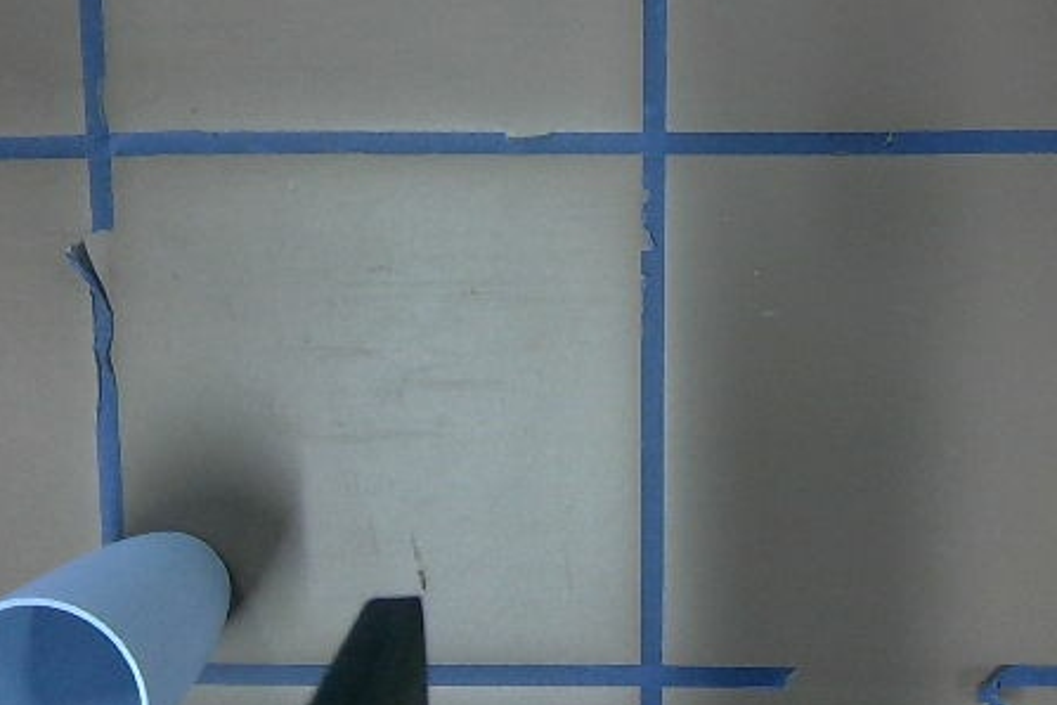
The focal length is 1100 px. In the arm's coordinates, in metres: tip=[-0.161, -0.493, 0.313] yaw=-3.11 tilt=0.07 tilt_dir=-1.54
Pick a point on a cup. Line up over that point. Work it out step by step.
Cup: at (69, 675)
Going straight down, the gripper lands at: (701, 333)
Offset right in the image ≈ -0.263 m
Offset up in the image ≈ -0.129 m
Image right, in the arm's axes = (cos(yaw), sin(yaw)) = (cos(-3.11), sin(-3.11)) = (-1.000, -0.032)
Image up, in the arm's axes = (-sin(yaw), cos(yaw)) = (0.032, -1.000)
Move = offset right · image right + offset up · image up = -0.263 · (-1.000, -0.032) + (-0.129) · (0.032, -1.000) = (0.259, 0.137) m
Goal = tip + move = (-0.161, -0.493) + (0.259, 0.137) = (0.098, -0.356) m
Distance to move = √(0.259² + 0.137²) = 0.293 m
Already lined up (within 0.02 m)? 0.293 ≥ 0.02, so no
